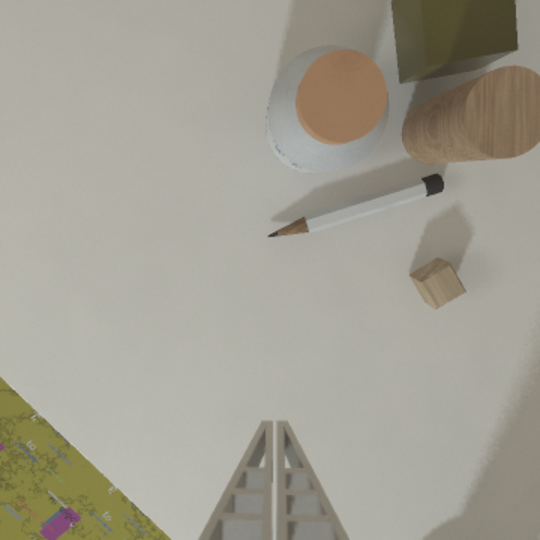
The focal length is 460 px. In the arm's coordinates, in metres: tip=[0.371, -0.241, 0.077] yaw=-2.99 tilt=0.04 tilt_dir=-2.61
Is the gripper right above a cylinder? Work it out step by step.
Cylinder: at (480, 119)
Spot straight below the gripper: (265, 289)
Error right in the image ≈ 0.084 m
Error up in the image ≈ 0.086 m
Image right, in the arm's axes = (cos(yaw), sin(yaw)) = (cos(-2.99), sin(-2.99)) = (-0.989, -0.151)
Image up, in the arm's axes = (-sin(yaw), cos(yaw)) = (0.151, -0.989)
Move = error right × image right + error up × image up = 0.084 × (-0.989, -0.151) + 0.086 × (0.151, -0.989) = (-0.070, -0.098) m
Target = tip + move = (0.371, -0.241) + (-0.070, -0.098) = (0.301, -0.339) m
Length of the move = √((-0.070)² + (-0.098)²) = 0.120 m
Lined up (within 0.02 m)? 0.120 ≥ 0.02, so no
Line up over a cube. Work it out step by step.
Cube: at (437, 282)
Spot straight below the gripper: (265, 289)
Error right in the image ≈ 0.095 m
Error up in the image ≈ 0.008 m
Image right, in the arm's axes = (cos(yaw), sin(yaw)) = (cos(-2.99), sin(-2.99)) = (-0.989, -0.151)
Image up, in the arm's axes = (-sin(yaw), cos(yaw)) = (0.151, -0.989)
Move = error right × image right + error up × image up = 0.095 × (-0.989, -0.151) + 0.008 × (0.151, -0.989) = (-0.093, -0.022) m
Target = tip + move = (0.371, -0.241) + (-0.093, -0.022) = (0.278, -0.263) m
Length of the move = √((-0.093)² + (-0.022)²) = 0.096 m
Lined up before the move (within 0.02 m)? 0.096 ≥ 0.02, so no
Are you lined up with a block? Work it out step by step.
Block: at (450, 36)
Spot straight below the gripper: (265, 289)
Error right in the image ≈ 0.084 m
Error up in the image ≈ 0.127 m
Image right, in the arm's axes = (cos(yaw), sin(yaw)) = (cos(-2.99), sin(-2.99)) = (-0.989, -0.151)
Image up, in the arm's axes = (-sin(yaw), cos(yaw)) = (0.151, -0.989)
Move = error right × image right + error up × image up = 0.084 × (-0.989, -0.151) + 0.127 × (0.151, -0.989) = (-0.064, -0.138) m
Target = tip + move = (0.371, -0.241) + (-0.064, -0.138) = (0.307, -0.379) m
Length of the move = √((-0.064)² + (-0.138)²) = 0.152 m
Lined up (within 0.02 m)? 0.152 ≥ 0.02, so no
